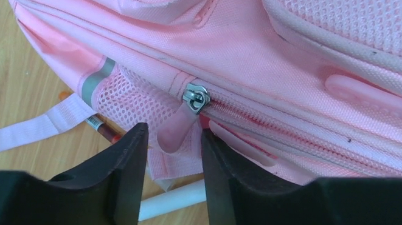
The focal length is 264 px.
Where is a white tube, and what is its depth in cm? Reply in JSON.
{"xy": [175, 204], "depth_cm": 20.4}
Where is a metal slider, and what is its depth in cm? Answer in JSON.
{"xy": [195, 98], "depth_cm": 11.6}
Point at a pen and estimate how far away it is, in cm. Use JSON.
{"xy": [101, 130], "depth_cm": 23.6}
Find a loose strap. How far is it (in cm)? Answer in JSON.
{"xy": [17, 136], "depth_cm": 29.5}
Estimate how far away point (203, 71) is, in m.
0.117
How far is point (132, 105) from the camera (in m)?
0.155
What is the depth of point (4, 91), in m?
0.308
